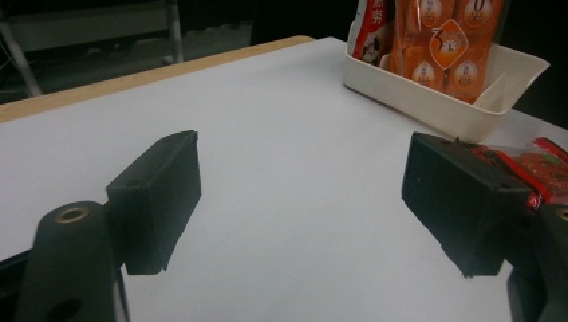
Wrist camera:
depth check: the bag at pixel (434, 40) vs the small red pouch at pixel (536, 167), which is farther It's the bag.
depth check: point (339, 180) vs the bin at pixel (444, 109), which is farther It's the bin at pixel (444, 109).
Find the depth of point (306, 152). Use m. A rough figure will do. It's about 0.32 meters away.
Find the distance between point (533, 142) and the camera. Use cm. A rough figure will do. Close to 38 centimeters.
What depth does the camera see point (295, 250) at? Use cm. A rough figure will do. Looks like 23 centimeters.
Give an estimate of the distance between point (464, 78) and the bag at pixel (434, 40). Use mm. It comes to 72 millimeters.
